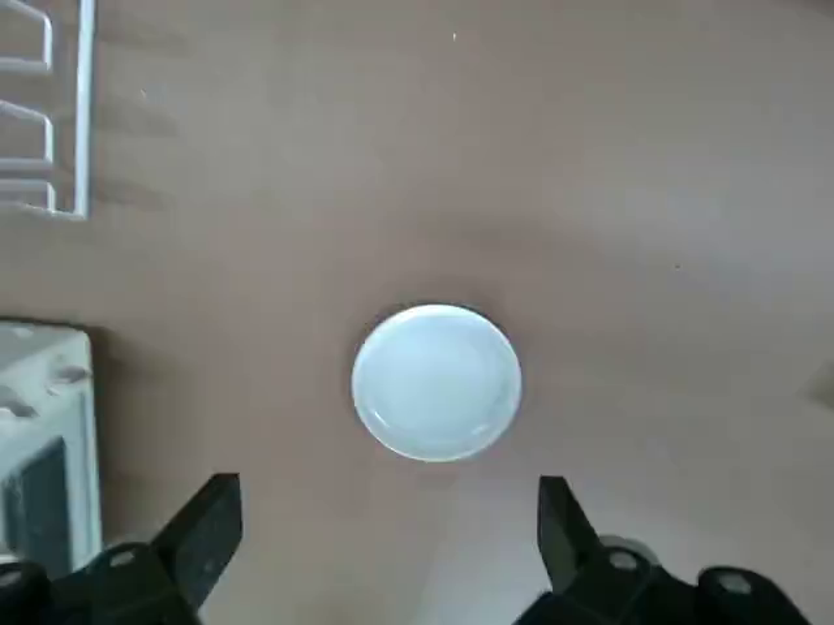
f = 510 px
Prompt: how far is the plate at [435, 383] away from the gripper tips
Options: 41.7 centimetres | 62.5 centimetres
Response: 41.7 centimetres

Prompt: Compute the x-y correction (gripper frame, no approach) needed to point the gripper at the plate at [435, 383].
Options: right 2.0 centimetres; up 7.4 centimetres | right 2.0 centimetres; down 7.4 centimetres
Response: right 2.0 centimetres; down 7.4 centimetres

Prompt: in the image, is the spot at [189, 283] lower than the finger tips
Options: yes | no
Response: no

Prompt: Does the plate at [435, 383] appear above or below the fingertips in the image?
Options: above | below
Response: above

